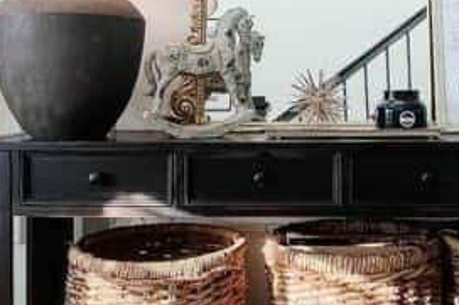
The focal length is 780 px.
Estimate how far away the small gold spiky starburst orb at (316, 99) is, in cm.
193.3
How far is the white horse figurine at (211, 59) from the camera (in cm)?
181.2
